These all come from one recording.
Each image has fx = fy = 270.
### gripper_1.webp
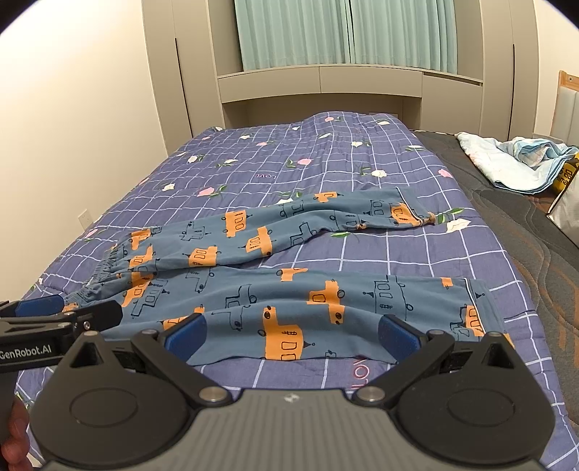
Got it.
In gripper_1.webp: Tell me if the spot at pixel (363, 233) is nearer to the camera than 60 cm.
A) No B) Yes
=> B)
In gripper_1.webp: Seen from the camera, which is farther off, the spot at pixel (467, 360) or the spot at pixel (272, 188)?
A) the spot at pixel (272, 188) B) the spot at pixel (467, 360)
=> A)
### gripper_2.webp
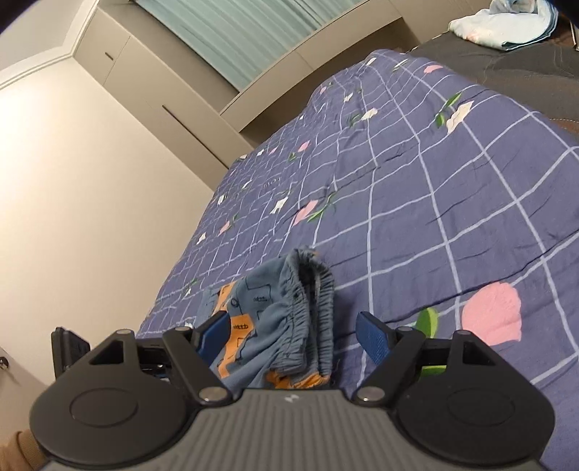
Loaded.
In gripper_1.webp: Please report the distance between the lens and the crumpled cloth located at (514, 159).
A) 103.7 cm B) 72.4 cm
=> B)
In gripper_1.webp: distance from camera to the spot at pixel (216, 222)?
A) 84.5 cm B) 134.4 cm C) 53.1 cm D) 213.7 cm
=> C)
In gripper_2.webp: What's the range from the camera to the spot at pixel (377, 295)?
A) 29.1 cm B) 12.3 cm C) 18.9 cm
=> C)
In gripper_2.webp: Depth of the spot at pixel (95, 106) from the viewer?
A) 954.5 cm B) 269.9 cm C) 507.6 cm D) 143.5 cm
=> D)
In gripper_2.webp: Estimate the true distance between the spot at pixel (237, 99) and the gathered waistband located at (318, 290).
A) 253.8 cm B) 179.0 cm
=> B)
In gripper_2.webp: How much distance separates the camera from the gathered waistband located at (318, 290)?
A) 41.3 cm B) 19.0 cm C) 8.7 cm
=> B)
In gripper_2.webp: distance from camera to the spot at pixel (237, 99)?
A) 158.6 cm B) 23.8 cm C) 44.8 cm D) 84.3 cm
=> A)
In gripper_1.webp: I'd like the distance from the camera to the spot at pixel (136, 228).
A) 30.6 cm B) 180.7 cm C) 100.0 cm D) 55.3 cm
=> D)
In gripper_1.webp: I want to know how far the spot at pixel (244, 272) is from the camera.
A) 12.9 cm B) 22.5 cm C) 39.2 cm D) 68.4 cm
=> C)
